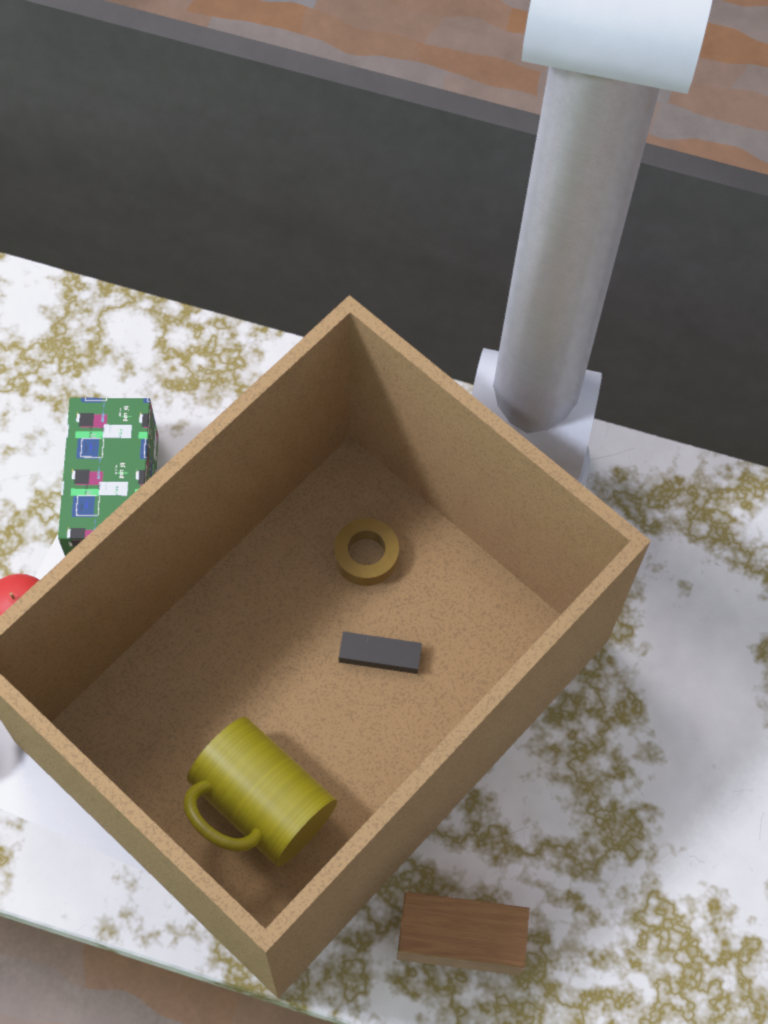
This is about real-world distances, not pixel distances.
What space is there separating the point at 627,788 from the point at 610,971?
0.483 feet

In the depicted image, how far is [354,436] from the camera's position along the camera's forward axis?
149.4cm

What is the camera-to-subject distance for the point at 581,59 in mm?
975

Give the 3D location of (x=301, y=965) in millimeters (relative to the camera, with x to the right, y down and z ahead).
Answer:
(-63, 344, 1288)

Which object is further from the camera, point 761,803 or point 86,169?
point 86,169

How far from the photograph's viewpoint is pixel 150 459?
56.80 inches

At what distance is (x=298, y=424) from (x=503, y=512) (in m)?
0.18

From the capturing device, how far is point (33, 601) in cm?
120.4

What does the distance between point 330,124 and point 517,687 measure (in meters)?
0.53

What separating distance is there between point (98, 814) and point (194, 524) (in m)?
0.24

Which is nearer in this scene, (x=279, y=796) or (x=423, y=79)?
(x=279, y=796)

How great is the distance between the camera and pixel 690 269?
146.3 centimetres

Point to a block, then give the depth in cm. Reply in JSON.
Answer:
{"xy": [380, 652], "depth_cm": 140.8}

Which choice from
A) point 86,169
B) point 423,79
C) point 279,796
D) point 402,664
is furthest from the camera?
point 423,79

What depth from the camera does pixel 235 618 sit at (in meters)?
1.43

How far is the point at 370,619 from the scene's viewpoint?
1.44m

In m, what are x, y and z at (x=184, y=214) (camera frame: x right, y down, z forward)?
(-0.192, -0.286, 1.634)

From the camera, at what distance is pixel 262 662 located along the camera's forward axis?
4.650 ft
